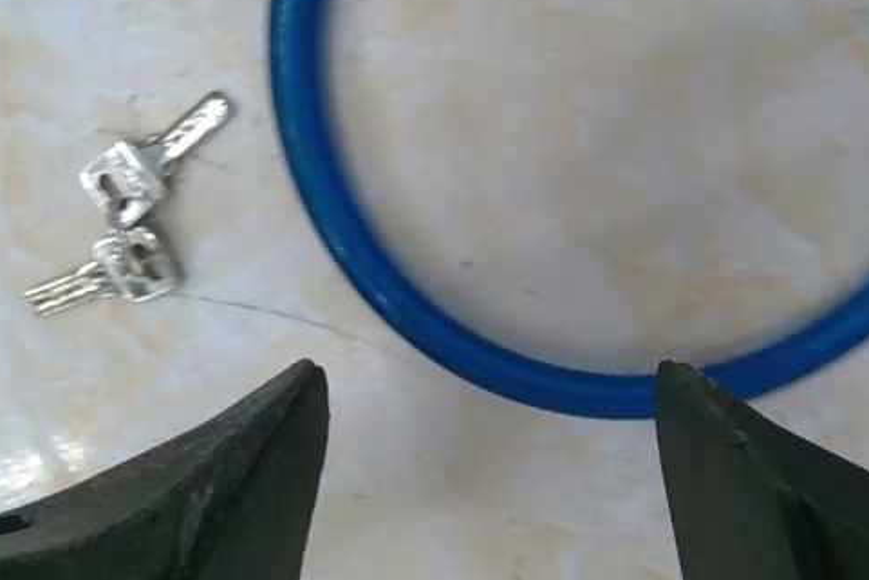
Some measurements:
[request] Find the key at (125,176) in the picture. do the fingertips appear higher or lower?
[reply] In the picture, the fingertips appear lower than the key at (125,176).
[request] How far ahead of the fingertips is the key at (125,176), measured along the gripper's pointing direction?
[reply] The key at (125,176): 2.4in.
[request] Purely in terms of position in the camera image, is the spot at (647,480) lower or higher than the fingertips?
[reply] The spot at (647,480) is lower in the camera image.
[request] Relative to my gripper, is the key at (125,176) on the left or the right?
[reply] Hmm, left.
